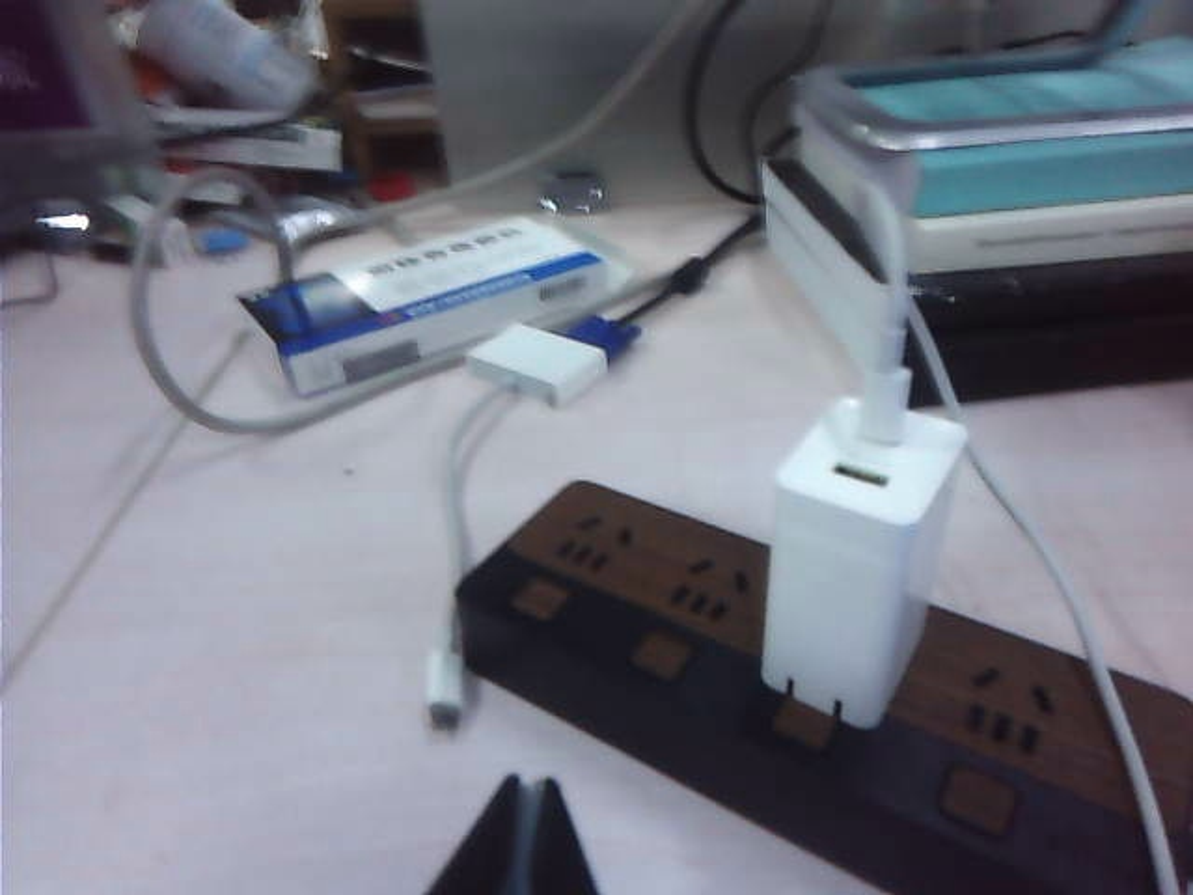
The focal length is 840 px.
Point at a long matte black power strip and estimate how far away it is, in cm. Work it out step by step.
Pixel: (709, 672)
Edges: (459, 587), (1143, 832)
Span in pixels = sqrt((1143 - 459)^2 + (832 - 587)^2) = 727 px
Physical span ≈ 18.7 cm
Distance from the camera = focal length * physical span / span in pixels = 840 * 18.7 / 727 = 21.6 cm
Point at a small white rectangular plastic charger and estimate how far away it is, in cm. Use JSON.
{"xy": [860, 558], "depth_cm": 18.7}
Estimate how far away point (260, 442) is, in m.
0.39
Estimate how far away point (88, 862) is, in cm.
22.8
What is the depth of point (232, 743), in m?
0.26
